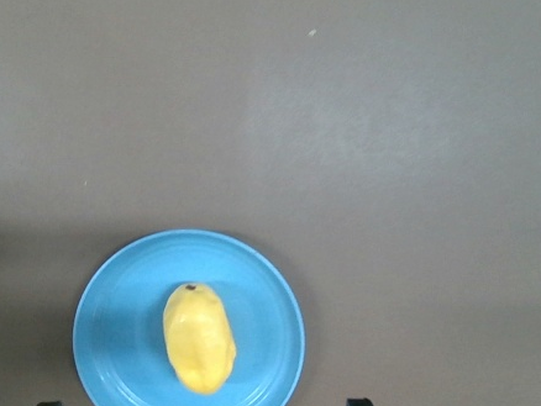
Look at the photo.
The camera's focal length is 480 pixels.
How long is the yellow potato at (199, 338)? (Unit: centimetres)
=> 8.6 cm
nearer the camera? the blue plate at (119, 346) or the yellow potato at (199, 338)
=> the yellow potato
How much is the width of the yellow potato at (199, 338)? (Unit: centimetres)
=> 5.1 cm
